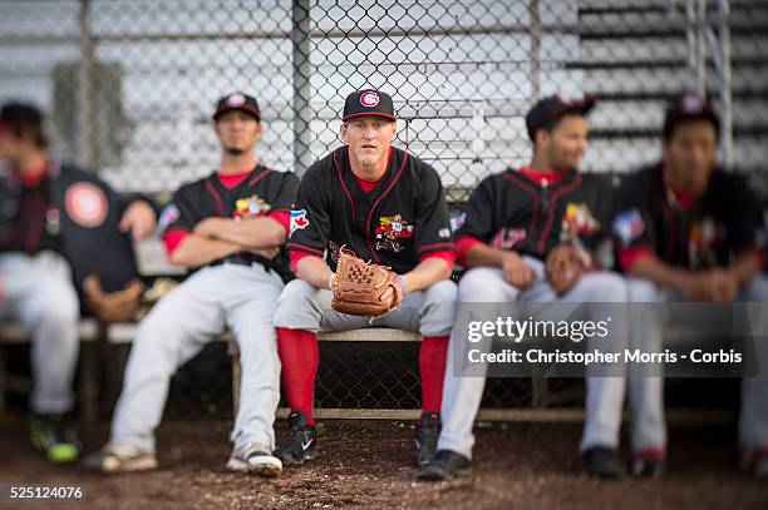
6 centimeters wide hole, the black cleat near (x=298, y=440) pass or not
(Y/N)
N.
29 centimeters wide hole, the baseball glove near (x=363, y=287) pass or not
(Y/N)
Y.
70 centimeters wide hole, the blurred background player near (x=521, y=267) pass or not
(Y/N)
Y.
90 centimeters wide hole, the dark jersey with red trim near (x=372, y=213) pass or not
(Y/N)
Y.
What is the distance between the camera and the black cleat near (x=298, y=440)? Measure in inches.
I'd say 143.7 inches.
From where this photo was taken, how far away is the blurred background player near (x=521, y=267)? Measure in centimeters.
337.8 centimeters or so.
